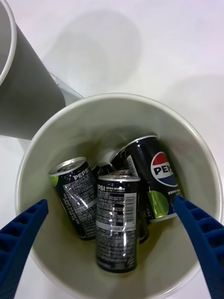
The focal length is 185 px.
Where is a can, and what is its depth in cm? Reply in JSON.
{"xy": [117, 222], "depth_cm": 20.2}
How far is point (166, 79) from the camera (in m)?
0.431
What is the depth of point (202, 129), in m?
0.405
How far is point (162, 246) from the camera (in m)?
0.222
